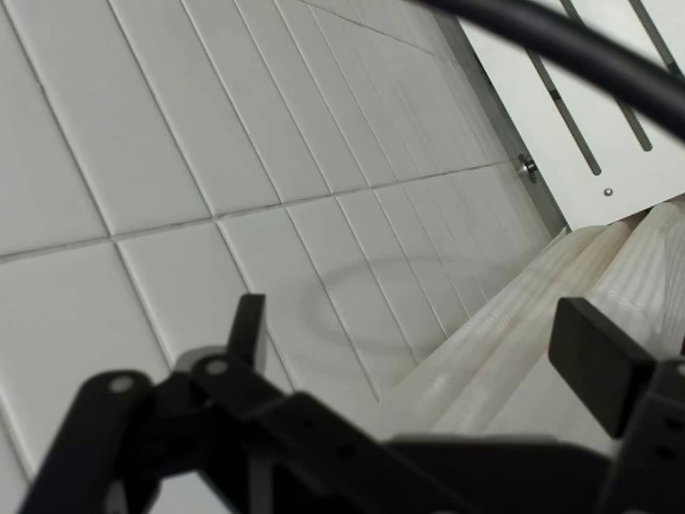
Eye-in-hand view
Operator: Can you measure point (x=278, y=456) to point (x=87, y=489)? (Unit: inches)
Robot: 1.2 in or so.
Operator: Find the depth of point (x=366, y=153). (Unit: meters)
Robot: 0.544 m.
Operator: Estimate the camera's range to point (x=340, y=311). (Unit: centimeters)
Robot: 38.2 cm.
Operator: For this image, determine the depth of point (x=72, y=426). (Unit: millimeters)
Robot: Depth: 90 mm.
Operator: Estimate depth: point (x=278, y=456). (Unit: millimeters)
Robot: That's 87 mm.
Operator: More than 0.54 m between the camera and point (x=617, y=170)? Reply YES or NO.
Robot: YES
